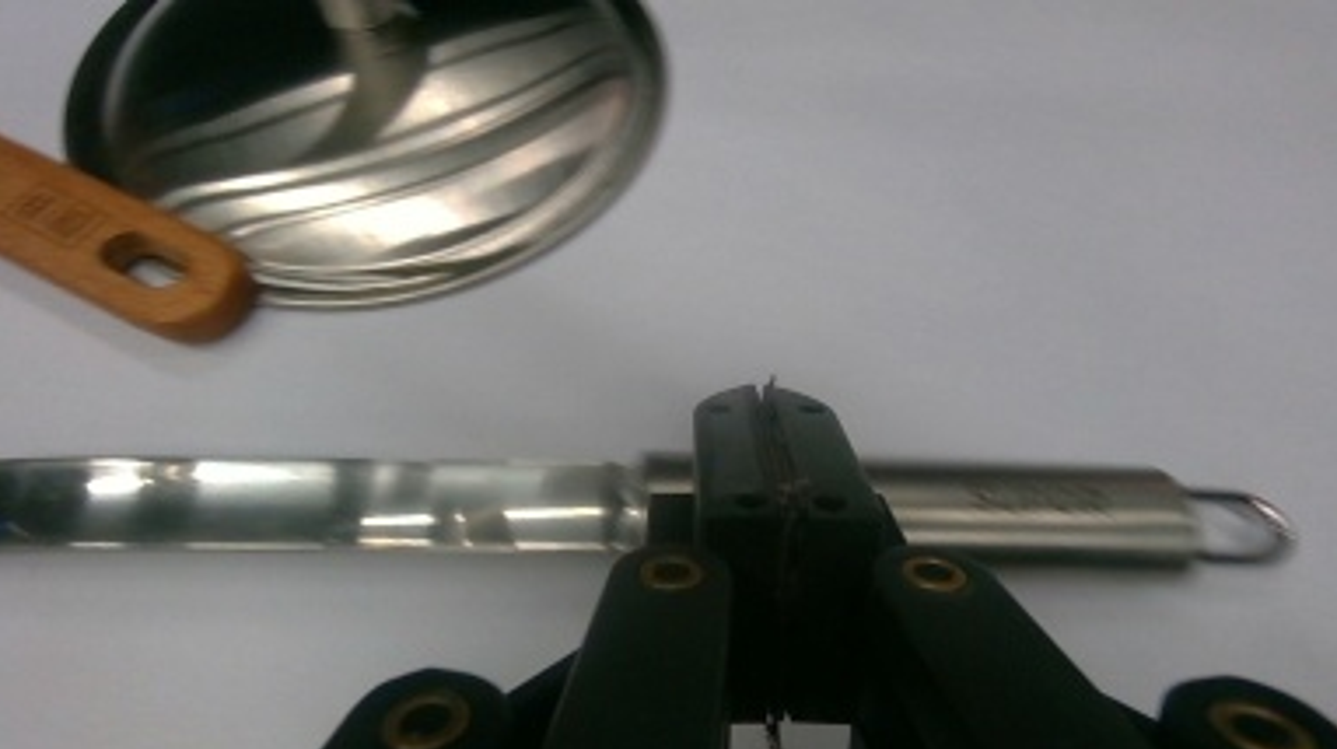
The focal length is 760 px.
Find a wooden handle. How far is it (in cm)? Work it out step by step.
Pixel: (26, 204)
Edges: (60, 282), (109, 185)
Size in pixels = sqrt((109 - 60)**2 + (282 - 185)**2) = 109 px
True size ~ 2.5 cm
Distance = focal length * true size / size in pixels = 760 * 2.5 / 109 = 17.4 cm
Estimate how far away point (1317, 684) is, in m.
0.14
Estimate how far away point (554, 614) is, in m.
0.14
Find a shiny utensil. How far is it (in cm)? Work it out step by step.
Pixel: (386, 138)
Edges: (71, 154), (642, 154)
Size in pixels = 642 - 71 = 571 px
True size ~ 13.7 cm
Distance = focal length * true size / size in pixels = 760 * 13.7 / 571 = 18.2 cm
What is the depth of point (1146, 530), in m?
0.14
